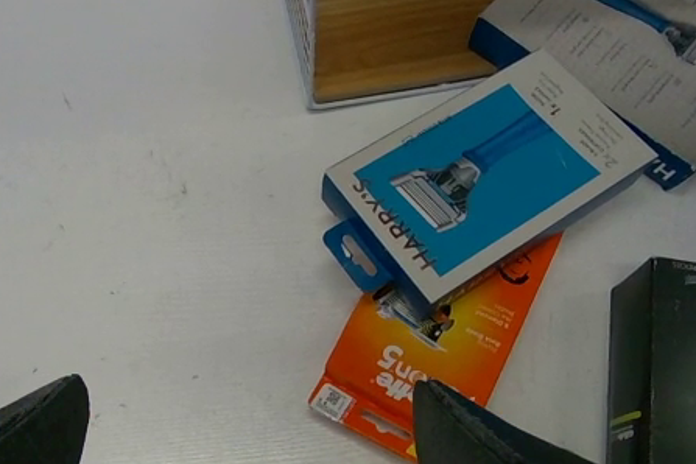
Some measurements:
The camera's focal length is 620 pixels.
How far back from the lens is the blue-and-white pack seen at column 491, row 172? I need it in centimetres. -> 39.5 centimetres
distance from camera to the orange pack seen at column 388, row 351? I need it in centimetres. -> 39.2 centimetres
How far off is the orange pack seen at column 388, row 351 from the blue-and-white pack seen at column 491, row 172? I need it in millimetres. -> 134 millimetres
